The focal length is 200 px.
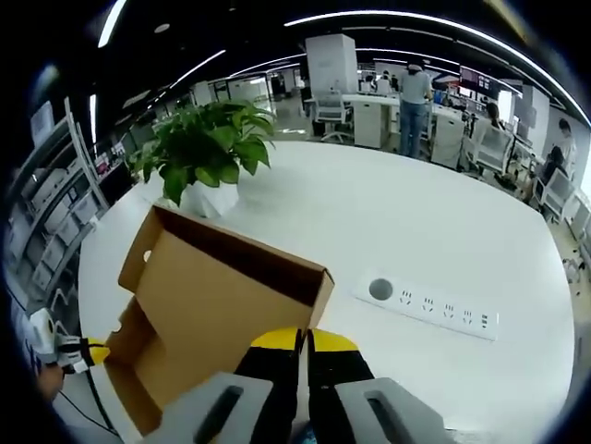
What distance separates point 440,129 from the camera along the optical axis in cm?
184.5

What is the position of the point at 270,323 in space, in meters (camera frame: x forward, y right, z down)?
(0.151, -0.029, 0.071)

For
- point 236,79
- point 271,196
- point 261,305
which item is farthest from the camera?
point 236,79

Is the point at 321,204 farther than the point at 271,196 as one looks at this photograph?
No

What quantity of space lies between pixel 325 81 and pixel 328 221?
499.4 centimetres

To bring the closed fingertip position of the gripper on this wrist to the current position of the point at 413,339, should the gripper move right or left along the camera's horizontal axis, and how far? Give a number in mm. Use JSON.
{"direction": "right", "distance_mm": 149}

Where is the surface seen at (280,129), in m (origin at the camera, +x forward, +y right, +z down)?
(4.129, -0.588, -2.614)

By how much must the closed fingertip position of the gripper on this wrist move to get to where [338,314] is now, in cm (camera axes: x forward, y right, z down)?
(15.1, 4.0, 6.1)

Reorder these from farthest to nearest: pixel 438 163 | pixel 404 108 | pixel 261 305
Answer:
1. pixel 438 163
2. pixel 404 108
3. pixel 261 305

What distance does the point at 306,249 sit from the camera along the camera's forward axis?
0.379m

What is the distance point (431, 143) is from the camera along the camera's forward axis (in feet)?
6.973

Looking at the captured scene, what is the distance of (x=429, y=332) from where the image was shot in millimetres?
228

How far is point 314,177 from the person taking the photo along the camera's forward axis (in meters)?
0.582

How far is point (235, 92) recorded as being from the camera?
4.254 m

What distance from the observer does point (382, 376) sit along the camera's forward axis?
0.200 meters

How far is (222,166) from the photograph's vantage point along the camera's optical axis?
1.239ft

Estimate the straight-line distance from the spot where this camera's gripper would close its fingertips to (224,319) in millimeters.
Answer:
96

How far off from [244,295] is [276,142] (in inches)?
36.00

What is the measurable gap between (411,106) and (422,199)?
2.072 meters

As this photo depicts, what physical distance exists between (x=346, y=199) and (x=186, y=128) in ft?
1.352

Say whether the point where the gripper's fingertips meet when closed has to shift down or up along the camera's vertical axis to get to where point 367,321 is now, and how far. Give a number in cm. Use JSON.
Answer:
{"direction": "down", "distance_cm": 6.9}

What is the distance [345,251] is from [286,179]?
1.090 ft

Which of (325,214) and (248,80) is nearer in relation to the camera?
(325,214)

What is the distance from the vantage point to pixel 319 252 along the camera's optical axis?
0.371 m

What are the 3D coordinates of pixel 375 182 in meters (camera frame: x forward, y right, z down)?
(0.526, 0.205, -0.161)

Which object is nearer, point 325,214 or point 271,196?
point 325,214

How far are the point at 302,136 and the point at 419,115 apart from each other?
91.19 inches
